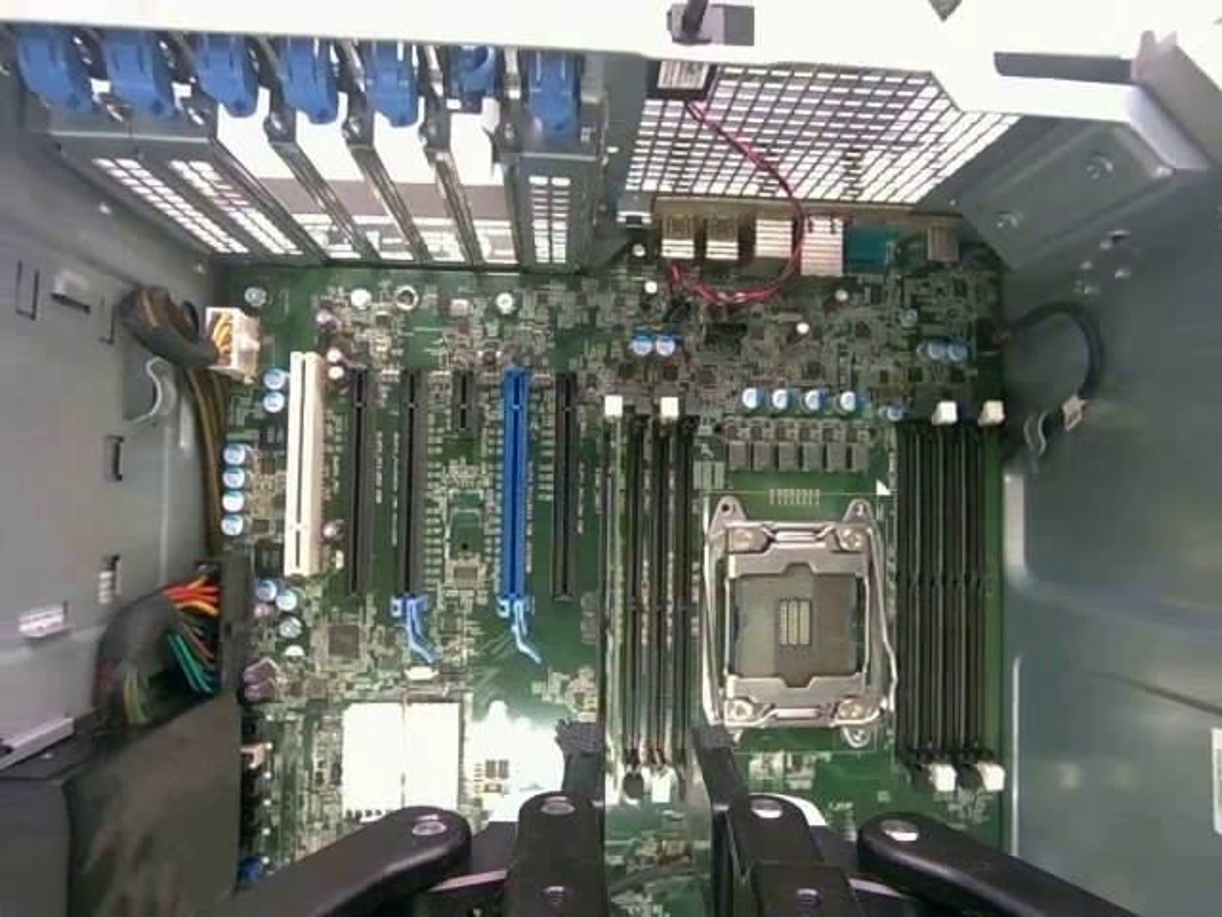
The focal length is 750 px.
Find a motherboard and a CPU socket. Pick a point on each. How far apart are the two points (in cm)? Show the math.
Motherboard: at (527, 505), depth ≈ 31.1 cm
CPU socket: at (795, 640), depth ≈ 31.5 cm
Difference across the image ≈ 12.5 cm
Depth difference = 31.5 - 31.1 = 0.4 cm
Straight-line distance = √(difference across the image² + depth difference²) = √(12.5² + 0.4²) = 12.5 cm
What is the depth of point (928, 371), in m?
0.326
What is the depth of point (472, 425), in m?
0.306
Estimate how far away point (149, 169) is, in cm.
21.6
